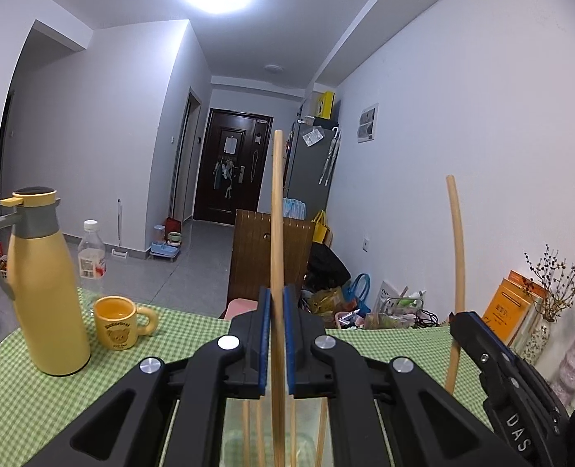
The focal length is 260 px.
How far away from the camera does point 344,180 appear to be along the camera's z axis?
259.3cm

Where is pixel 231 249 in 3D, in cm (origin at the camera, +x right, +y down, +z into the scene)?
(-76.8, 21.9, 342.3)

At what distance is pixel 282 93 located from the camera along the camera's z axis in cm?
402.8

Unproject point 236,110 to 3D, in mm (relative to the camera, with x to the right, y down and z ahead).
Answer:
(-917, -2272, 4228)

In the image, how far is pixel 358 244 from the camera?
2.077m

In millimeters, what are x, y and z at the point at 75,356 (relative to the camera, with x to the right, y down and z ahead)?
(-369, 219, 289)

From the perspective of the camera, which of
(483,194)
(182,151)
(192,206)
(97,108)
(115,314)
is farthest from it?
(192,206)

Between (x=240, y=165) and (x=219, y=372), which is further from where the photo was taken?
(x=240, y=165)

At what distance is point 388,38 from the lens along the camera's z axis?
1657mm

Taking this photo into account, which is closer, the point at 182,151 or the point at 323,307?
the point at 323,307

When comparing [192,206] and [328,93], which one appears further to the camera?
[192,206]

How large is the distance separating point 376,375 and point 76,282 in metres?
0.465

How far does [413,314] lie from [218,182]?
4.119 metres

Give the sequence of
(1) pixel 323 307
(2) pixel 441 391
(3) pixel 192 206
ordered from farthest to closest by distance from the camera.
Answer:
(3) pixel 192 206, (1) pixel 323 307, (2) pixel 441 391

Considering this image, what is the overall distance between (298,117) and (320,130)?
174.6 centimetres

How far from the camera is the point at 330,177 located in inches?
118.79

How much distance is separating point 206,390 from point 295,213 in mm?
2635

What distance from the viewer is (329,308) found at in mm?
1569

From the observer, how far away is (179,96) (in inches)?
98.92

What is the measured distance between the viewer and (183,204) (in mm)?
3747

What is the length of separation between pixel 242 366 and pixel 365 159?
2.289 meters

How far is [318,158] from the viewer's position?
2.945 metres

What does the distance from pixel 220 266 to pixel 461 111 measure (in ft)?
8.716
